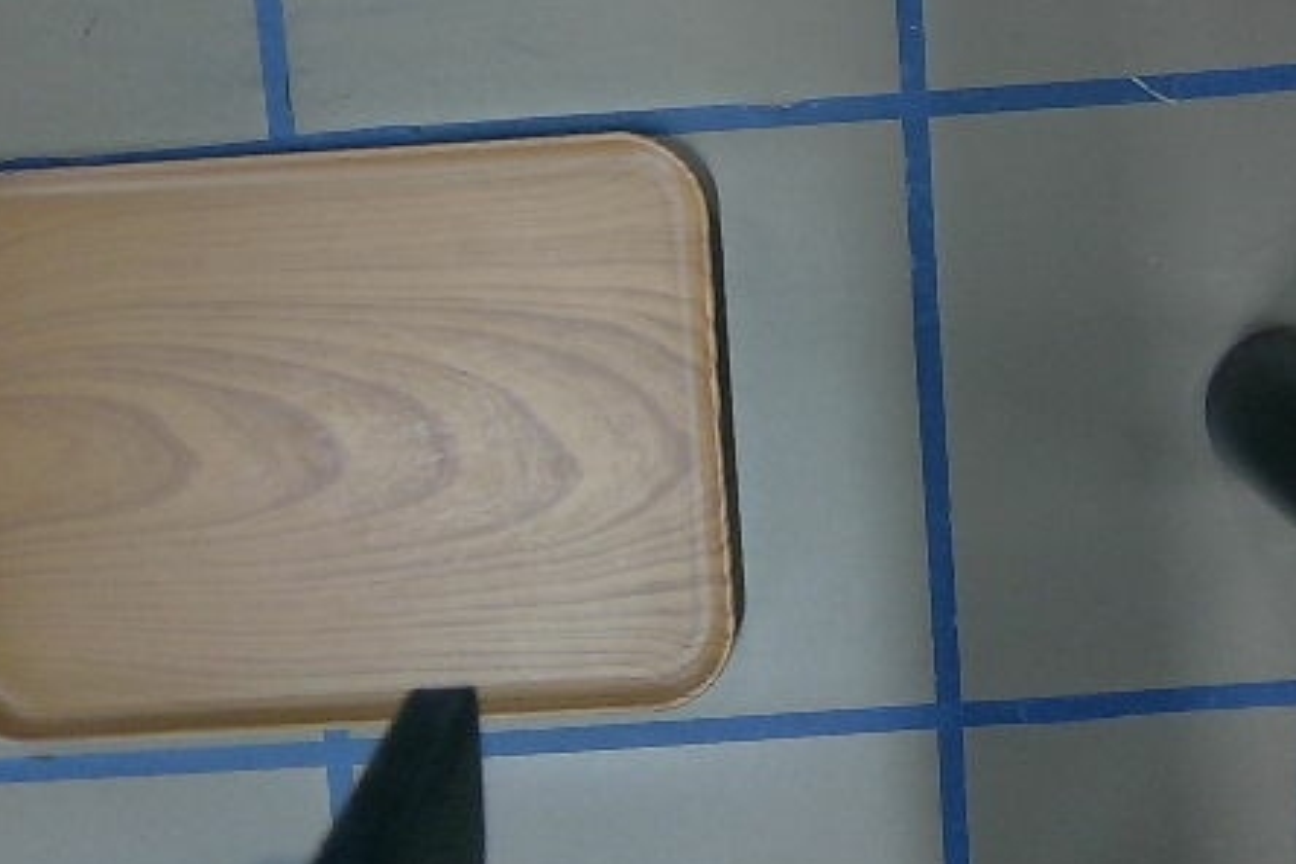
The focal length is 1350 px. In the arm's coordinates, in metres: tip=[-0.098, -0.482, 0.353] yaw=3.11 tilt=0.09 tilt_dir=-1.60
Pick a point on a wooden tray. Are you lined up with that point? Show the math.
Wooden tray: at (299, 439)
Spot straight below the gripper: (820, 358)
Error right in the picture ≈ -0.203 m
Error up in the picture ≈ -0.027 m
Picture right, in the arm's axes = (cos(yaw), sin(yaw)) = (cos(3.11), sin(3.11)) = (-1.000, 0.032)
Picture up, in the arm's axes = (-sin(yaw), cos(yaw)) = (-0.032, -1.000)
Move = error right × picture right + error up × picture up = -0.203 × (-1.000, 0.032) + (-0.027) × (-0.032, -1.000) = (0.204, 0.021) m
Target = tip + move = (-0.098, -0.482) + (0.204, 0.021) = (0.106, -0.461) m
Distance to move = √(0.204² + 0.021²) = 0.205 m
Lined up (within 0.02 m)? 0.205 ≥ 0.02, so no
